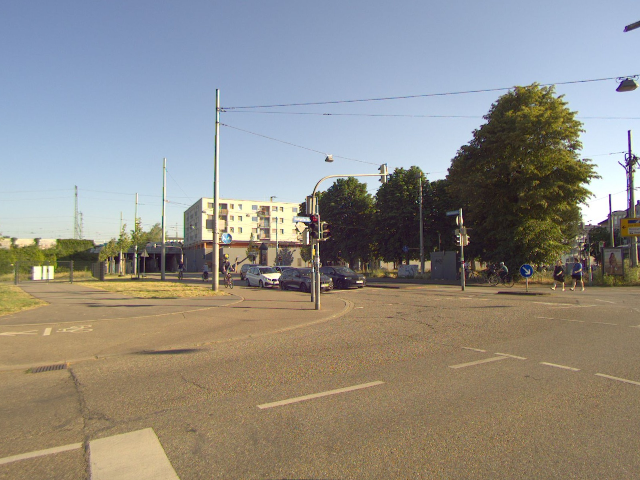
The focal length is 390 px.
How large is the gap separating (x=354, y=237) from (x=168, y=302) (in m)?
43.0

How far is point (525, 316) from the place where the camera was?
34.0 ft

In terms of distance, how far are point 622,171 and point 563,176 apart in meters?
3.65

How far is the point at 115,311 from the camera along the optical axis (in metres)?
11.8

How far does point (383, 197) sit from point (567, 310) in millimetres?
40249

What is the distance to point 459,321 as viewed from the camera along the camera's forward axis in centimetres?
976

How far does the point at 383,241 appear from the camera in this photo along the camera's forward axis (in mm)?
59640

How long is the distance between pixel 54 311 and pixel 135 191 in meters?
41.7

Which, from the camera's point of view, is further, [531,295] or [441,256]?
[441,256]

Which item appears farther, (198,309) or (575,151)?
(575,151)

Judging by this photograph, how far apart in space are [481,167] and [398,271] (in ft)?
41.1

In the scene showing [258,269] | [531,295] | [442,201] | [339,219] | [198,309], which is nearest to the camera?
[198,309]

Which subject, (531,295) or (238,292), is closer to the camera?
(531,295)

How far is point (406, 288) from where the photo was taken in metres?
21.1

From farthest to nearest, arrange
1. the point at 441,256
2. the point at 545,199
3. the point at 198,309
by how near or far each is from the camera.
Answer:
1. the point at 441,256
2. the point at 545,199
3. the point at 198,309

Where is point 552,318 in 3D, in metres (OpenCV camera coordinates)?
(5.62, 1.84, 9.84)

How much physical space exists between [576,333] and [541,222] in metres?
28.2

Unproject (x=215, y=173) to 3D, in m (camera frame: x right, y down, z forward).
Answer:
(-5.65, -3.43, 20.99)

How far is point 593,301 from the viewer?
13.3 m

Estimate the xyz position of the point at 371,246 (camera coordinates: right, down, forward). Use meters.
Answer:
(7.61, 0.97, 59.71)

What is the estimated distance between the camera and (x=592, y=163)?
3303 centimetres

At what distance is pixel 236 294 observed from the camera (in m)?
17.0

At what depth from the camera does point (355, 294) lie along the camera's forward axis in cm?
1816
